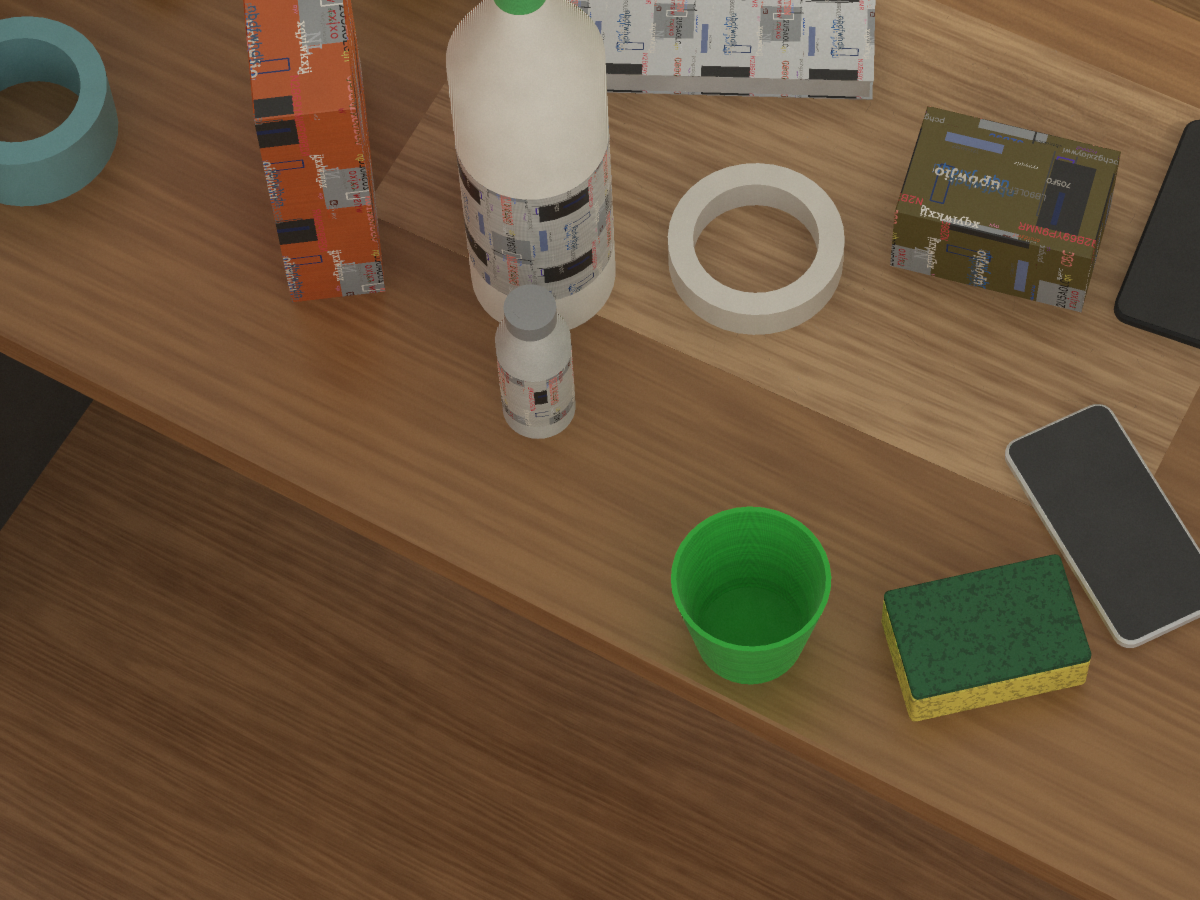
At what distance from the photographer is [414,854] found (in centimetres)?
277.1

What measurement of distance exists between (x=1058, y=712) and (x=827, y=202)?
349 millimetres

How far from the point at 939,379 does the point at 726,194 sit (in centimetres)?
17.4

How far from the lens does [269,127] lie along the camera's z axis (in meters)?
2.001

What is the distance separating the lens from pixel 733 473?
2111mm

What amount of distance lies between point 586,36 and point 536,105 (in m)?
0.048

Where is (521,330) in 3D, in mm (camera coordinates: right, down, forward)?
(-44, -68, 2025)

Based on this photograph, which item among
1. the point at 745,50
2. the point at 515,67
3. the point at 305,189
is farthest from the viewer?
the point at 745,50

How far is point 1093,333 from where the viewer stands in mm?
2147

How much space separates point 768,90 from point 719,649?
414 millimetres

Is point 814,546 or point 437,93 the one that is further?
point 437,93

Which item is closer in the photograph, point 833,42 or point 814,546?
point 814,546

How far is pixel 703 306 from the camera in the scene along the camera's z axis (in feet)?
7.039

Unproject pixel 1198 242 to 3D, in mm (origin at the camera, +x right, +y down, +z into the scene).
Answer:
(362, -125, 2165)

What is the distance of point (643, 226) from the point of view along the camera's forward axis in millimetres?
2191

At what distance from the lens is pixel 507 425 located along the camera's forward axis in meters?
2.130

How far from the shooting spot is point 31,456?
2901 millimetres
